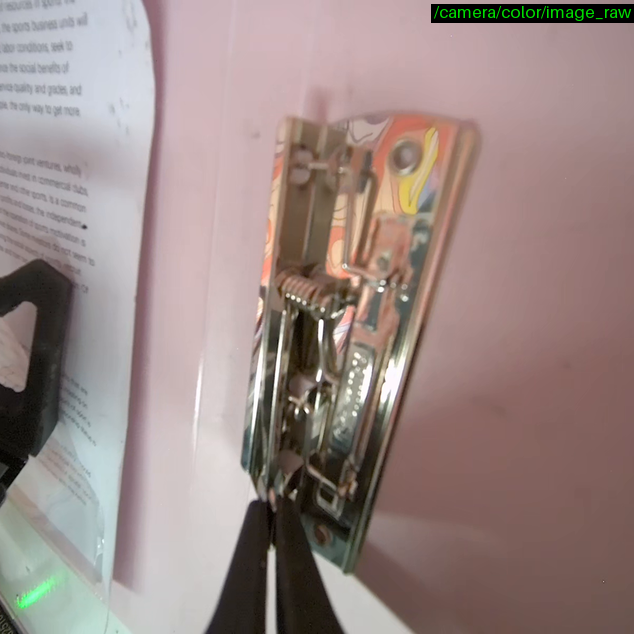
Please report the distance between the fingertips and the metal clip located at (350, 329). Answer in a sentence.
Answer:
The gap from the gripper tips to the metal clip located at (350, 329) is around 5.5 centimeters.
